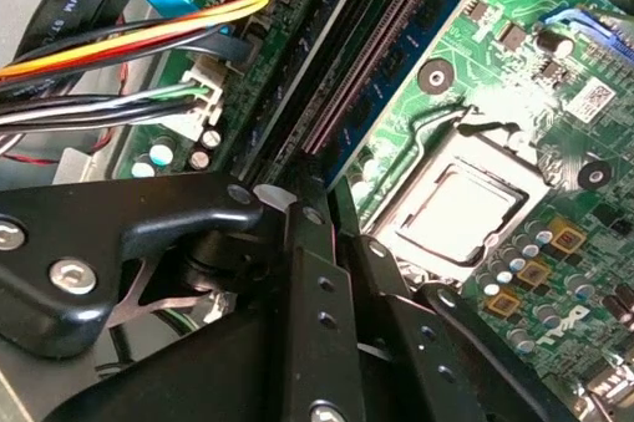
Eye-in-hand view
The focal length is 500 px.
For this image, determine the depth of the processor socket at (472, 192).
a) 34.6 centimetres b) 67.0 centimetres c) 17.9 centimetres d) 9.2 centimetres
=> c
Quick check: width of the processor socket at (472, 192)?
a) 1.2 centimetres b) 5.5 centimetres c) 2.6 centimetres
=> b
